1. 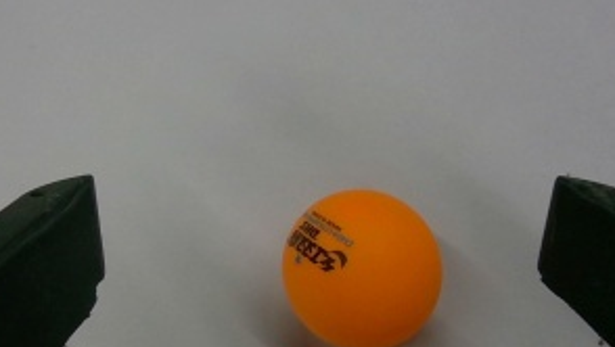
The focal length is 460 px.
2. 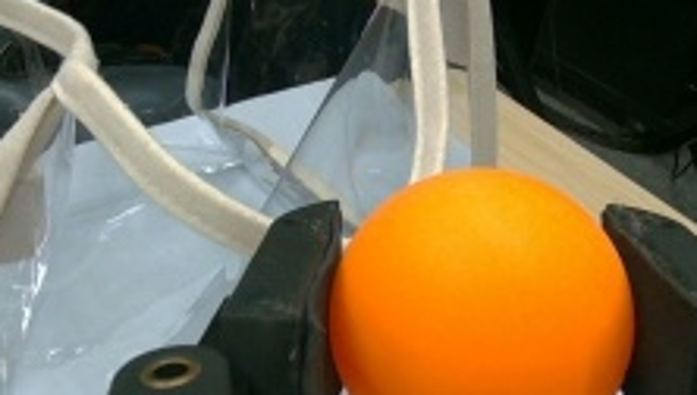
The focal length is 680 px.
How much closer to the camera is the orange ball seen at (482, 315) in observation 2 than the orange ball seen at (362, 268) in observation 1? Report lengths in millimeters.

21 millimeters.

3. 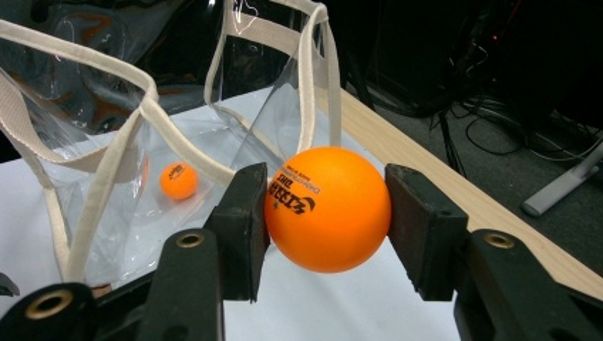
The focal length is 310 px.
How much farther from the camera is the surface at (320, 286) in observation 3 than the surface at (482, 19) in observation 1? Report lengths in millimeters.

98 millimeters.

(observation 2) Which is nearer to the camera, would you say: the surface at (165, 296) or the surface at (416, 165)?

The surface at (416, 165).

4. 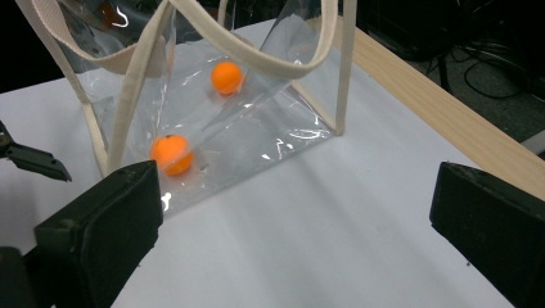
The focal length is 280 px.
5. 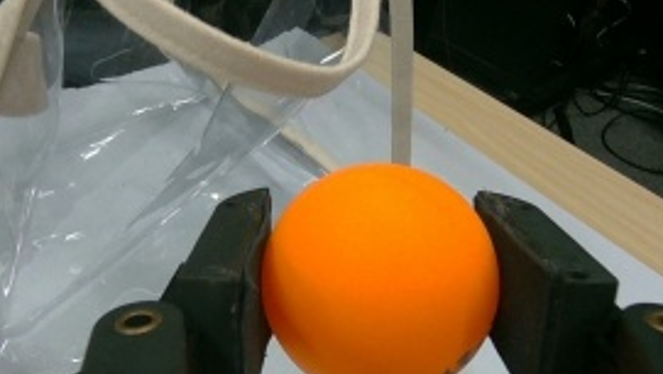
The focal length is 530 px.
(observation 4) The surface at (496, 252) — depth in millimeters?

70 millimeters.

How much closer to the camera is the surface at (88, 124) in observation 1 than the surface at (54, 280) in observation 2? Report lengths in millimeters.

204 millimeters.

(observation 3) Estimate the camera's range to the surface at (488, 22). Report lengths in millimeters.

1470 millimeters.

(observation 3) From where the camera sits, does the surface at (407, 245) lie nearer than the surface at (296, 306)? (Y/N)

Y.

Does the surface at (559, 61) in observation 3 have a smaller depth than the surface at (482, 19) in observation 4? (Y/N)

Y.

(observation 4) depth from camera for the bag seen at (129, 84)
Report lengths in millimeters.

173 millimeters.

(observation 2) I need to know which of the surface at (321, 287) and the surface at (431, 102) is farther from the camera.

The surface at (431, 102).

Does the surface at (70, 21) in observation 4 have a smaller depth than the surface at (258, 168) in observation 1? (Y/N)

N.

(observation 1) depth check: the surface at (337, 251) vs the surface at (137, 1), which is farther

The surface at (137, 1).

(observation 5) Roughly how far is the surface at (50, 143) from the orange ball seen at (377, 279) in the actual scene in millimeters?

356 millimeters.

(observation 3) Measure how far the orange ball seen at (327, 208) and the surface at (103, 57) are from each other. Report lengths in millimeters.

188 millimeters.

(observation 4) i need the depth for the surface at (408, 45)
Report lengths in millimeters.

1460 millimeters.

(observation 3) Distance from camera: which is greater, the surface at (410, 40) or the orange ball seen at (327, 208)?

The surface at (410, 40).

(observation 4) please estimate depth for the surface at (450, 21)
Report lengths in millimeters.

1359 millimeters.

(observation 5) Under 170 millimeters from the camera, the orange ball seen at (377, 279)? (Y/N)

Y.

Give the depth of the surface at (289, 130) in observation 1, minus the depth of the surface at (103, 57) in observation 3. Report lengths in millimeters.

-32 millimeters.

